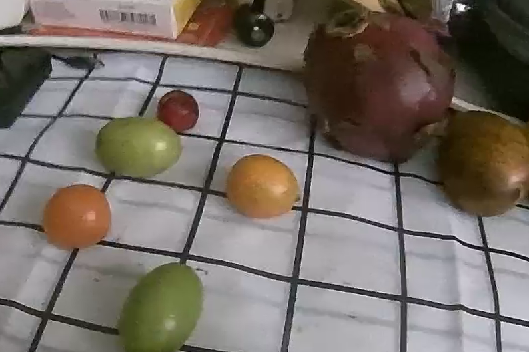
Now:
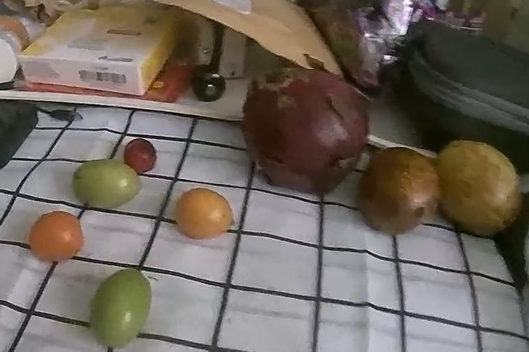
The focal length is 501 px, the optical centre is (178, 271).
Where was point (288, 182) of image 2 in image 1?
[359, 147]
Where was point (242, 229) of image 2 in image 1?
[308, 206]
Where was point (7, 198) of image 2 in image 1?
[15, 166]
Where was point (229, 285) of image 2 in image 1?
[297, 279]
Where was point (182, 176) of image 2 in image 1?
[230, 137]
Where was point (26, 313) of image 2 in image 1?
[41, 317]
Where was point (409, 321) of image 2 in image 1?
[504, 328]
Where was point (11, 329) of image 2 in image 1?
[23, 339]
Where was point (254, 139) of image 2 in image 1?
[322, 95]
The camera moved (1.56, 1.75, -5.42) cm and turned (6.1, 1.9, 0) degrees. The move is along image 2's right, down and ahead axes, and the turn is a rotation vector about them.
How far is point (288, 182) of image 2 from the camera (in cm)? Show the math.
Same point in image 1: (359, 147)
Lens distortion: too large to triangulate
Estimated depth ~ 28.6 cm
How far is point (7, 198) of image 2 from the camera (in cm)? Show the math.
Same point in image 1: (15, 166)
Lens distortion: too large to triangulate
Estimated depth ~ 29.8 cm
